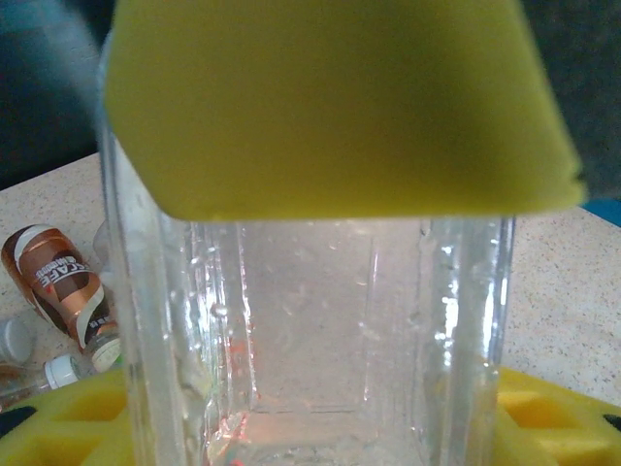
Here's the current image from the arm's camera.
If a spotlight crossed the photo starting at the left edge, would it light the brown-labelled bottle seen at (58, 282) before or after lighting the centre? before
If the brown-labelled bottle seen at (58, 282) were pushed a little toward the left edge of the frame, would it get farther from the centre? yes
Taking rightward in the camera view as positive, is the sideways position of the small white-capped bottle seen at (58, 371) minus that of the gripper negative or positive? negative
